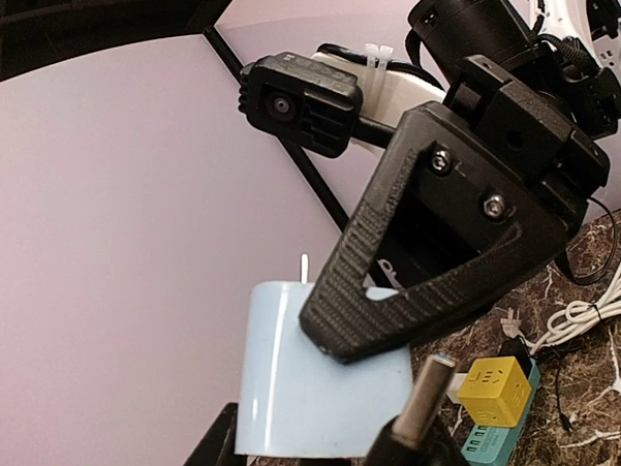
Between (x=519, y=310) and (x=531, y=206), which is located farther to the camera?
(x=519, y=310)

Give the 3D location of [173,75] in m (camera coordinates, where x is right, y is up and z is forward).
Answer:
(-0.356, 0.411, 0.817)

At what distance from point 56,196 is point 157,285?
26.4 centimetres

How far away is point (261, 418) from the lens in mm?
68

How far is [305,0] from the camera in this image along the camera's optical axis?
2.468ft

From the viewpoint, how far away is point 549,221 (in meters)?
0.084

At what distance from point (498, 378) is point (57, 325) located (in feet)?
2.129

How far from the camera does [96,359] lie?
507 millimetres

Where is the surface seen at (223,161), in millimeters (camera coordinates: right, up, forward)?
(-211, 174, 836)

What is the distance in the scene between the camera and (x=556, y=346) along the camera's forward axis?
0.391 metres

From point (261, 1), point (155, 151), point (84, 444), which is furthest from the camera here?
point (261, 1)

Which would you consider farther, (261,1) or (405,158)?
(261,1)

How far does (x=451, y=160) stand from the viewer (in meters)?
0.097

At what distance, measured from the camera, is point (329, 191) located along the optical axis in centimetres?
100.9

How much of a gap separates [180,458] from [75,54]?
9.068 ft

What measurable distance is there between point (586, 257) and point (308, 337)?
2.127ft

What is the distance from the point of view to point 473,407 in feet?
1.098

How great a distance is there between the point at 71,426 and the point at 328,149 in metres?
0.605

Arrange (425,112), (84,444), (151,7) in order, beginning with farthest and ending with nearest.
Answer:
(151,7)
(84,444)
(425,112)

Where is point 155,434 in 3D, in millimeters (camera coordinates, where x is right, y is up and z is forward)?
(-273, -360, 519)

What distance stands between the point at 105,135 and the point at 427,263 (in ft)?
2.439

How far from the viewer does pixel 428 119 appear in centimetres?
10.0

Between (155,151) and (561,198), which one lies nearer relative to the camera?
(561,198)
